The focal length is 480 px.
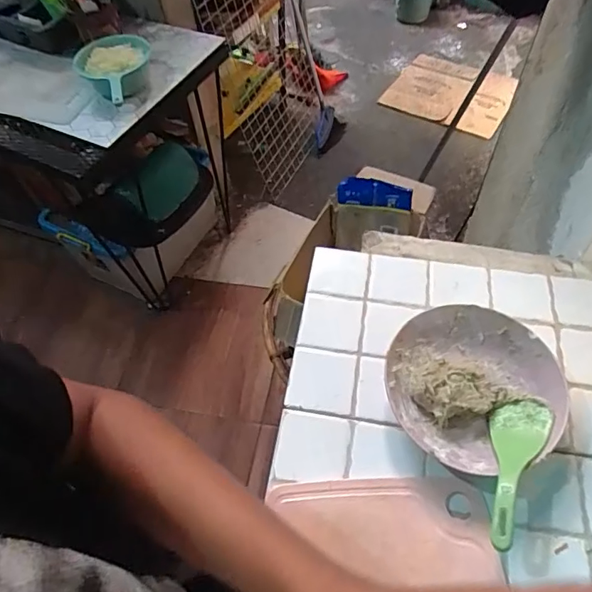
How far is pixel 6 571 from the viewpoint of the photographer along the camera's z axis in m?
0.23

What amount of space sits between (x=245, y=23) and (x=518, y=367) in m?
1.63

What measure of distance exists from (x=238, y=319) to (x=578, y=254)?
4.229ft

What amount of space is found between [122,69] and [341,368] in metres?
0.93

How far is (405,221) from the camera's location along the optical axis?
1102 millimetres

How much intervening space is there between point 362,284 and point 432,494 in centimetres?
27.6

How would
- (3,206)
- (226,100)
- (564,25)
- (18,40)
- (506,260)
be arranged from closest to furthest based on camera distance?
(506,260) < (564,25) < (18,40) < (3,206) < (226,100)

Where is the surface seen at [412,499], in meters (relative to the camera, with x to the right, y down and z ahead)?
(0.124, 0.215, 0.522)

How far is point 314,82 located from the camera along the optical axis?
2.22m

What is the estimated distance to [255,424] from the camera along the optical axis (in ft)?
5.09

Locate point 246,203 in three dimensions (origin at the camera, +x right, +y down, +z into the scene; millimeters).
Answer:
(-220, -416, 2152)

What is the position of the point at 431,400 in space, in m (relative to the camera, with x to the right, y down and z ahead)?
(0.155, 0.118, 0.554)

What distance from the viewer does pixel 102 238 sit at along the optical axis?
4.956 ft

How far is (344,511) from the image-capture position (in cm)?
52.0

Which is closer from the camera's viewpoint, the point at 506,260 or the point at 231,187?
the point at 506,260

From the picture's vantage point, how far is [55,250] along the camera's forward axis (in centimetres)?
196.7

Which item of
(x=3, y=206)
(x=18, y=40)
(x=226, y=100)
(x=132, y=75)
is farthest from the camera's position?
(x=226, y=100)

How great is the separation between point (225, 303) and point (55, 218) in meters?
0.64

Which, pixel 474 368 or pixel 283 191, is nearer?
pixel 474 368

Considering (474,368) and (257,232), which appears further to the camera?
(257,232)

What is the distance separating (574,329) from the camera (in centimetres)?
62.9

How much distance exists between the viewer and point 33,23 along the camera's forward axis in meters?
1.22

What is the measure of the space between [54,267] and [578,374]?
1953 mm
